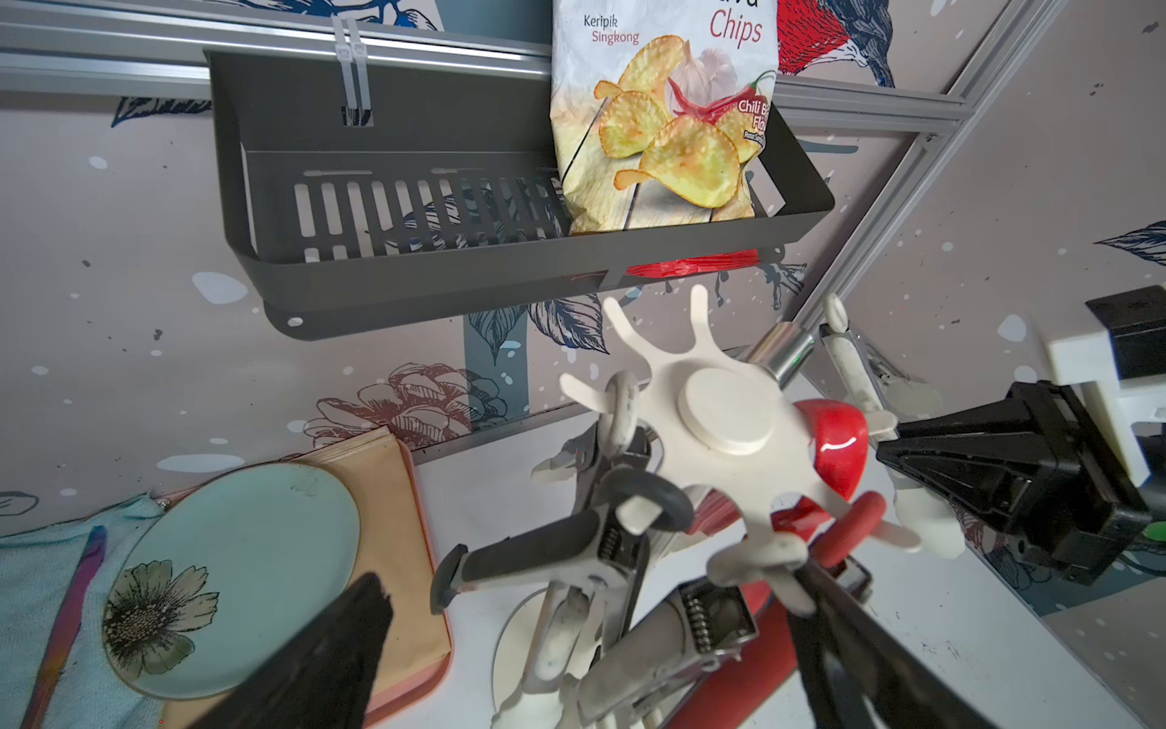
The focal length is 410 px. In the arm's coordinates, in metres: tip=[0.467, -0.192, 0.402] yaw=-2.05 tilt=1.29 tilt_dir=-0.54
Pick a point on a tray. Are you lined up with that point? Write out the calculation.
Tray: at (366, 175)
Where the gripper would land, going straight down: (527, 702)
Offset right in the picture ~ -0.135 m
Offset up in the picture ~ 0.233 m
Picture right, in the arm's axes = (cos(yaw), sin(yaw)) = (cos(-2.05), sin(-2.05)) = (-0.461, -0.887)
Picture up, in the arm's axes = (-sin(yaw), cos(yaw)) = (0.887, -0.461)
Move = offset right * picture right + offset up * picture up = -0.135 * (-0.461, -0.887) + 0.233 * (0.887, -0.461) = (0.269, 0.012) m
Target = tip + move = (0.467, -0.192) + (0.269, 0.012) = (0.736, -0.180) m
Length of the move = sqrt(0.269**2 + 0.012**2) = 0.269 m
Lined up (within 0.02 m)? 0.269 >= 0.02, so no
